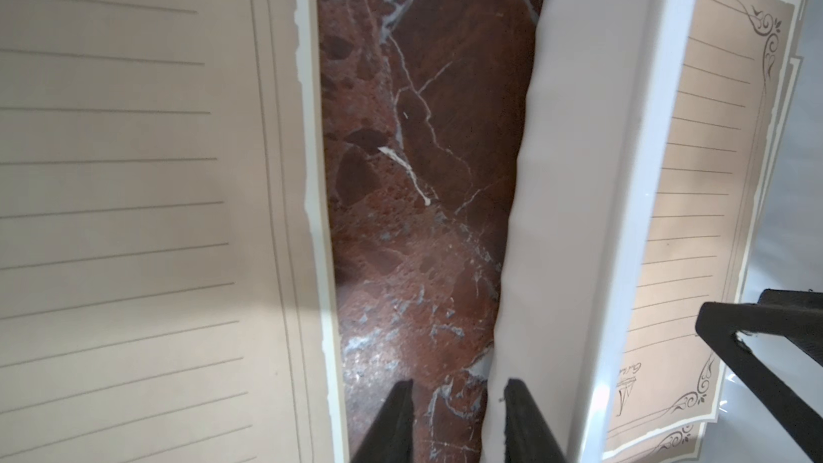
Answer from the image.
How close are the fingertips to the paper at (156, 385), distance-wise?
9.1cm
